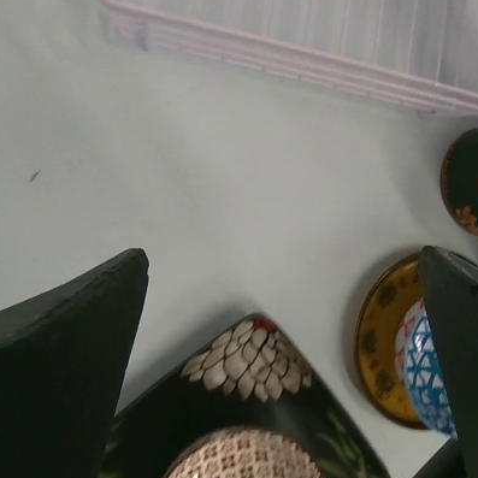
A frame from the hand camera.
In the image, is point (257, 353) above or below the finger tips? Below.
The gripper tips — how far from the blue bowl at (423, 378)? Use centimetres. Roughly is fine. Around 23 centimeters.
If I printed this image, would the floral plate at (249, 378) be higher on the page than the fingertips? No.
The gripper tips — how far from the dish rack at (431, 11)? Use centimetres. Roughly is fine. Around 35 centimeters.
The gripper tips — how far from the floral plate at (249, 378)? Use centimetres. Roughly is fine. Around 23 centimeters.
